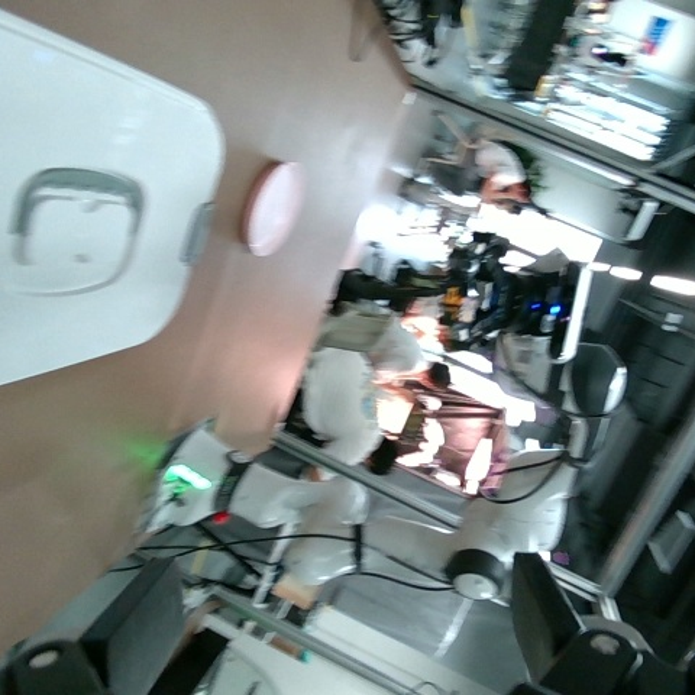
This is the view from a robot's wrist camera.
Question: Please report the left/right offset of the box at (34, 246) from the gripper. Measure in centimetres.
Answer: 22.4 to the left

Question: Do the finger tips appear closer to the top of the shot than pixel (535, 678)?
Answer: yes

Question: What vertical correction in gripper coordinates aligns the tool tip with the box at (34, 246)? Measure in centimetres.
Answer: 11.5 up

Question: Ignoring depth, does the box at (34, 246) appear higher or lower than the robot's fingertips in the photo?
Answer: higher

